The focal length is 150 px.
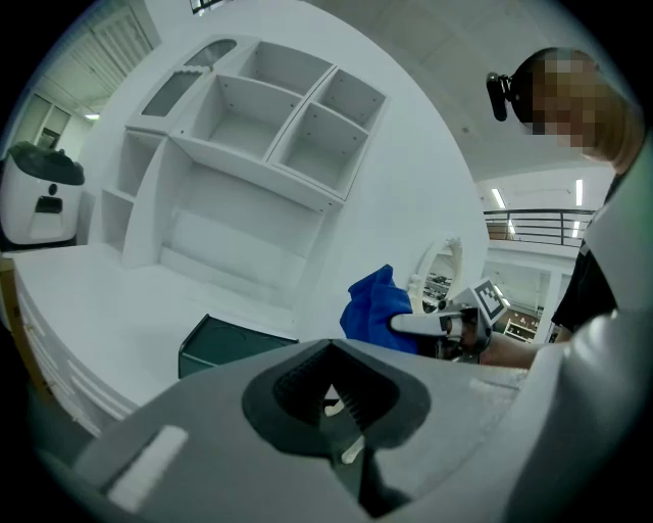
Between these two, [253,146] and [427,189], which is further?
[427,189]

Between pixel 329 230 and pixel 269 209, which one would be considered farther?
pixel 269 209

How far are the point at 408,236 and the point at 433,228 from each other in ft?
0.836

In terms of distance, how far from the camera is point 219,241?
0.624 metres

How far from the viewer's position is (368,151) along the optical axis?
1.616 feet

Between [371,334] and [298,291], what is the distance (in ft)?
1.716

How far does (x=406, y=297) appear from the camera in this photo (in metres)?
0.210

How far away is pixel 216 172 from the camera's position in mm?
570

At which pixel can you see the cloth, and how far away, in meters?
(372, 305), 0.197 meters

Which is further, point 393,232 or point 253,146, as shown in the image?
point 393,232

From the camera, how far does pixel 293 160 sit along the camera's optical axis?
2.128ft

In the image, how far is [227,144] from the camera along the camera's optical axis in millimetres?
551

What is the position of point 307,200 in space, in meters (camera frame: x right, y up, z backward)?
(-0.086, 0.257, -0.609)

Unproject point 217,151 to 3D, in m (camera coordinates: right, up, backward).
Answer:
(-0.366, 0.368, -0.378)

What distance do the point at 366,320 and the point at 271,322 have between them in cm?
44.7

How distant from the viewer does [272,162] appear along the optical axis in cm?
41.7

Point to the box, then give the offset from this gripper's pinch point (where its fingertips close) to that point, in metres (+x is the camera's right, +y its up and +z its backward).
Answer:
[230,345], offset (-0.213, -0.121, -0.157)

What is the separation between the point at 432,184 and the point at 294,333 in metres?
1.265

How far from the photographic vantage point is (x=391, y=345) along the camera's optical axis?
0.572 feet
